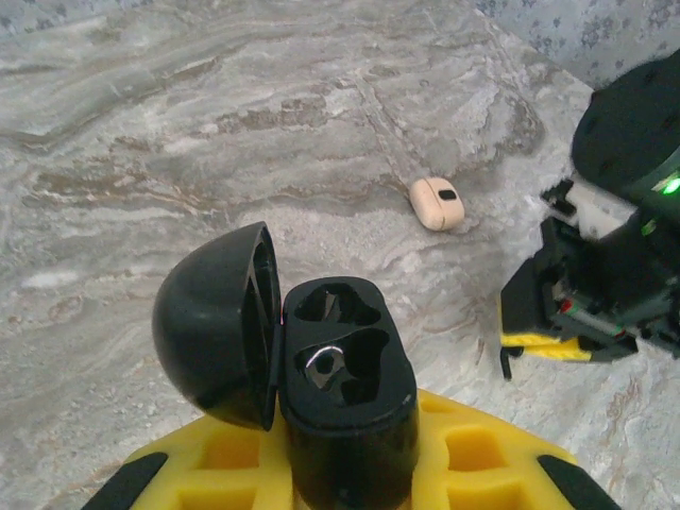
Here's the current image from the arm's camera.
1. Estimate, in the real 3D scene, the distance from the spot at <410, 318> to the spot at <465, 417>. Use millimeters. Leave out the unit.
269
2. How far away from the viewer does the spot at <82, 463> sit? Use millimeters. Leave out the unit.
240
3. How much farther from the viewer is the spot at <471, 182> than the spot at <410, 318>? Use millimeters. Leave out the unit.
99
